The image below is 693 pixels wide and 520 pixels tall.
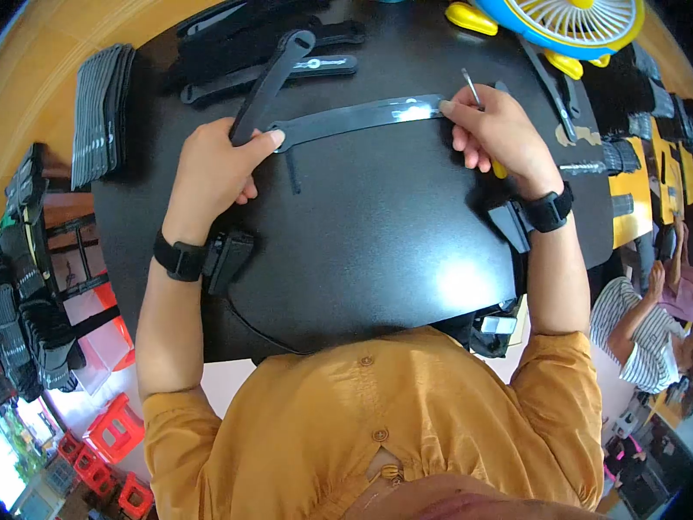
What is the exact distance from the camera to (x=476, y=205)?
0.896ft

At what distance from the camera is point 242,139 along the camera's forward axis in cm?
21.2

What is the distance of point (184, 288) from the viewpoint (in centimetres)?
22.4

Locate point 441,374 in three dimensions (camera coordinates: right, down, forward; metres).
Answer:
(0.095, 0.113, 0.234)

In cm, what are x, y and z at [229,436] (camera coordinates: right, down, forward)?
(-10.8, 16.6, 19.2)

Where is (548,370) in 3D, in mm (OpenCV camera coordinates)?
(227, 120, 213)

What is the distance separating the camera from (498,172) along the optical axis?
0.830ft

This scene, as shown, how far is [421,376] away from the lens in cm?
22.4

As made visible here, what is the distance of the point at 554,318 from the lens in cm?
24.3

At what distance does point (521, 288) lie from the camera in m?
0.28

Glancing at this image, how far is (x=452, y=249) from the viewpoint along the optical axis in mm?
281

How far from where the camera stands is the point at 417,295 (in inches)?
11.41
